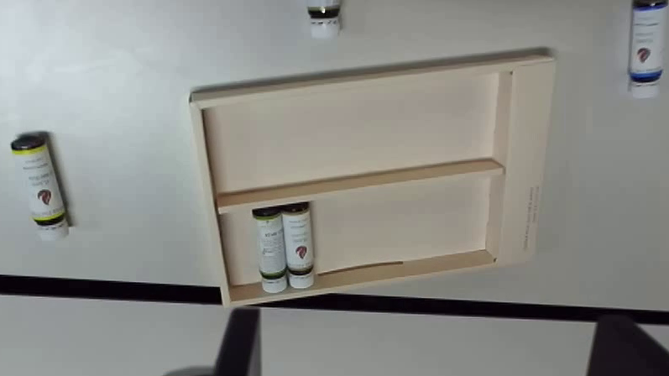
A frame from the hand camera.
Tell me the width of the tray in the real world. 19.1 centimeters
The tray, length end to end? 29.0 centimeters
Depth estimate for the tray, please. 51.9 centimeters
